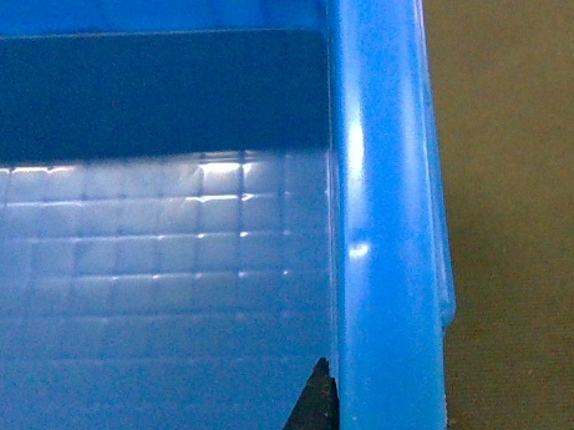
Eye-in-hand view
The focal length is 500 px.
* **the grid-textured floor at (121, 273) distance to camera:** 25.4 cm
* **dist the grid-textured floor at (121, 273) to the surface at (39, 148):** 8.6 cm
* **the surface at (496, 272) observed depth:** 30.9 cm
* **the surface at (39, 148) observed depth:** 28.2 cm
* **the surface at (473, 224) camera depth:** 33.1 cm
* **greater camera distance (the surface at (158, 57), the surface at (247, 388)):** The surface at (158, 57)
